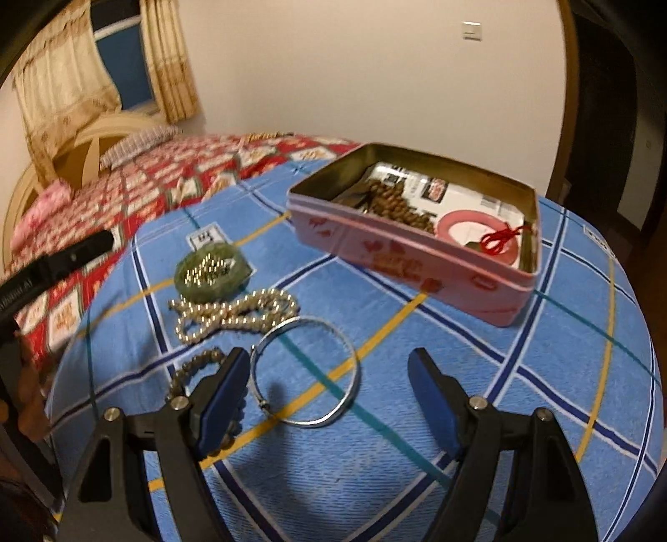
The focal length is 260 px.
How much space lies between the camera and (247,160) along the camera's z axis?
42.4 cm

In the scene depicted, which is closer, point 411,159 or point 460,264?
point 460,264

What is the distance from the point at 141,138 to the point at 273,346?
76.81 inches

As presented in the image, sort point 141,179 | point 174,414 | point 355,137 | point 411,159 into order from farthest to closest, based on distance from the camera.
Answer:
point 355,137 → point 141,179 → point 411,159 → point 174,414

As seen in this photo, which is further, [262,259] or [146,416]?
[262,259]

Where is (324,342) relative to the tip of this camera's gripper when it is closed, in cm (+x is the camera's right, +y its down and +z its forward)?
(-0.2, -0.1, 2.5)

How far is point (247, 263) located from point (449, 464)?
7.98 inches

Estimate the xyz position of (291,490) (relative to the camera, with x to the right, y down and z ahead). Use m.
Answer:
(-0.016, 0.098, 0.092)

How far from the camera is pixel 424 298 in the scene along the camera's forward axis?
0.169 m

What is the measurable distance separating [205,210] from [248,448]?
256mm

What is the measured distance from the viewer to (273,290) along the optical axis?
7.09 inches

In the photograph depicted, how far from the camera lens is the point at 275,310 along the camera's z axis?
165 mm

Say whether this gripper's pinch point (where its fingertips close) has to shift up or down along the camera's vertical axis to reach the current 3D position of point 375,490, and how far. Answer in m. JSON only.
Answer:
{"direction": "down", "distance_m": 0.060}

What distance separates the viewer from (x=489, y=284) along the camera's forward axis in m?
0.130

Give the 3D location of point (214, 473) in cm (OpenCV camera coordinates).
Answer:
(-5.8, 9.9, 9.7)

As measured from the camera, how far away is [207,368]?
0.477 feet

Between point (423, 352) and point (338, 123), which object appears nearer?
point (423, 352)

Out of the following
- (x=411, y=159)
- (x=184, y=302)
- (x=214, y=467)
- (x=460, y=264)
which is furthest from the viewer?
(x=411, y=159)

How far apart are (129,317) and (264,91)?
2.092 metres

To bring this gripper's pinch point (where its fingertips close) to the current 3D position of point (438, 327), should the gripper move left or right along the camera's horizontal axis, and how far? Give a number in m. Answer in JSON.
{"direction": "right", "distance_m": 0.071}

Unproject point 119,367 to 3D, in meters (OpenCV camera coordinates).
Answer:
(-0.156, 0.063, 0.139)

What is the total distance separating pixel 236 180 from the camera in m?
0.376

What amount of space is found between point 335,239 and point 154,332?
0.532 feet

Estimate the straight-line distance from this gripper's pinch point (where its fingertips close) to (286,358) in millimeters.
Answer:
32

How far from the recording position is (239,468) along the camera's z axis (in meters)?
0.101

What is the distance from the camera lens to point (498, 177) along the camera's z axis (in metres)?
0.201

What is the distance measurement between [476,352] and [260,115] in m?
2.279
